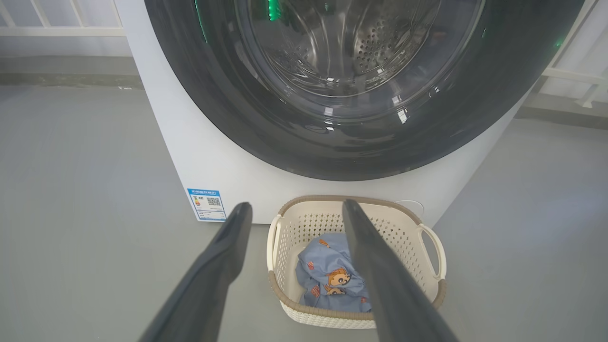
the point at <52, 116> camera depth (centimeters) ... 86.0
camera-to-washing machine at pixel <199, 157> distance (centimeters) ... 41.7
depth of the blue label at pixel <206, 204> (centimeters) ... 51.2
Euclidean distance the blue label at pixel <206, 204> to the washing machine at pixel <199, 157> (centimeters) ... 14.0
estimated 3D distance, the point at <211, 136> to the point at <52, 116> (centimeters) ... 95.1
